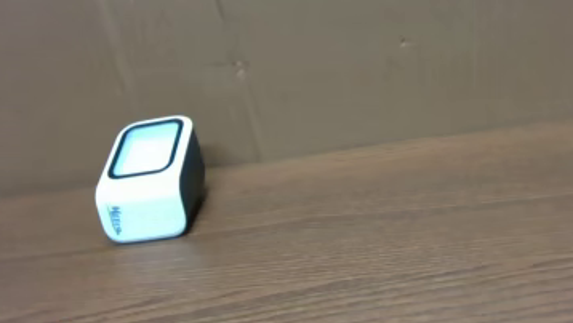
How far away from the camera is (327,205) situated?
52.3 centimetres

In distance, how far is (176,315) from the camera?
0.417 meters

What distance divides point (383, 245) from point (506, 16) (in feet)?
0.970

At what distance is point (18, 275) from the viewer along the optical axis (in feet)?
1.751

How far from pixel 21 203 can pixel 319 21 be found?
459mm

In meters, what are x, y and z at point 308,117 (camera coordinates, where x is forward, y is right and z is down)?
(0.634, 0.028, -0.054)

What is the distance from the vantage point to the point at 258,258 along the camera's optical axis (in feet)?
1.521

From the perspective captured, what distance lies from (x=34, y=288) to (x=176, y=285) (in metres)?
0.151

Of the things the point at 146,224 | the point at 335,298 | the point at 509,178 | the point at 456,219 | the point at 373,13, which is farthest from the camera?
the point at 373,13

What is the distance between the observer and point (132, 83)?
656 millimetres

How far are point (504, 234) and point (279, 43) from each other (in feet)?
1.081

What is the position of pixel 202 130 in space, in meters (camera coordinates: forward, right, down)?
(0.666, -0.104, -0.039)

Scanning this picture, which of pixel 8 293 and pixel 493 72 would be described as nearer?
pixel 8 293

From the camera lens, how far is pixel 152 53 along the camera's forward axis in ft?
2.078

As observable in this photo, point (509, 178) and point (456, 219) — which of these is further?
point (509, 178)

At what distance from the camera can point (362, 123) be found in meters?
0.625

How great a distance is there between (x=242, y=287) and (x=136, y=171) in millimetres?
182

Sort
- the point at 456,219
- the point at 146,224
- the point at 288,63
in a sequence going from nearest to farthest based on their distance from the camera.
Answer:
1. the point at 456,219
2. the point at 146,224
3. the point at 288,63

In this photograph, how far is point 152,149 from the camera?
55.8 centimetres

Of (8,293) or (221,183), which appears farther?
(221,183)

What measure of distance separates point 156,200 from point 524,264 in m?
0.338

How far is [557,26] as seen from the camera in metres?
0.539

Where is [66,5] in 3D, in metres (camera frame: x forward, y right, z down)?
(0.627, -0.256, -0.183)
